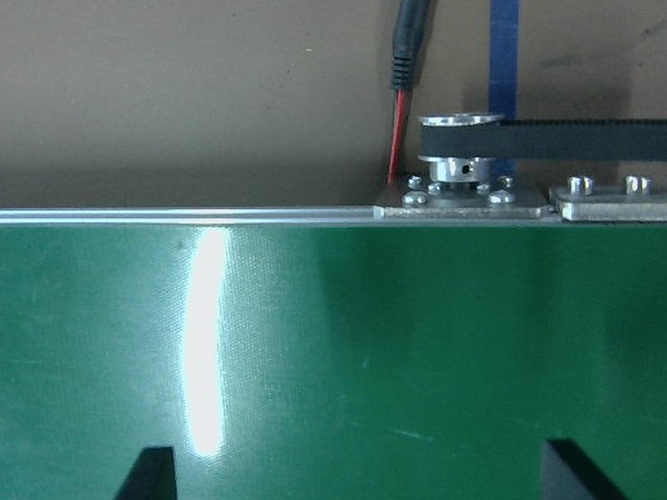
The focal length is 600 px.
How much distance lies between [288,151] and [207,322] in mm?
85

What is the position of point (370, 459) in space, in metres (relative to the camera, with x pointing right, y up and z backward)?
(0.012, -0.067, -0.193)

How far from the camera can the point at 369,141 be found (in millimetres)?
236

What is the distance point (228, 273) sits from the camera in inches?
7.32

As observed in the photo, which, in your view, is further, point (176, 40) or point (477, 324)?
point (176, 40)

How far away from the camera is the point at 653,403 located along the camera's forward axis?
0.565 ft

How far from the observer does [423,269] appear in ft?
0.57

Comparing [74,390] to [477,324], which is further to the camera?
[74,390]

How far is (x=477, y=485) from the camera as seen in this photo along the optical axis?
188 millimetres

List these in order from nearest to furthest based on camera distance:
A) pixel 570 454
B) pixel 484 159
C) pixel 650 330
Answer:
pixel 570 454 → pixel 650 330 → pixel 484 159

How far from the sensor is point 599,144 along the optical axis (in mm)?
169

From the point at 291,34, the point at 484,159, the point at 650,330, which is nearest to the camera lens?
the point at 650,330

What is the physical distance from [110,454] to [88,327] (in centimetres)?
4.8

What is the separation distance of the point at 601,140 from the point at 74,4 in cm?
21.2

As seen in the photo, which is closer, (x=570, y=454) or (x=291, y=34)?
(x=570, y=454)

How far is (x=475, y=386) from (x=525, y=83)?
0.372ft

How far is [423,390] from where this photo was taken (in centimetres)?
18.4

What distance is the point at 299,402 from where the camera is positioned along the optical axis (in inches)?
7.59

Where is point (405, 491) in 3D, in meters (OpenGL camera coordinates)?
(0.023, -0.077, -0.193)

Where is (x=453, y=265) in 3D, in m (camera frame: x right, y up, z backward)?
(0.034, -0.004, -0.171)

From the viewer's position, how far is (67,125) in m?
0.26

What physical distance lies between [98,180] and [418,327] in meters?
0.16

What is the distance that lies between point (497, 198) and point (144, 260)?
0.363 feet
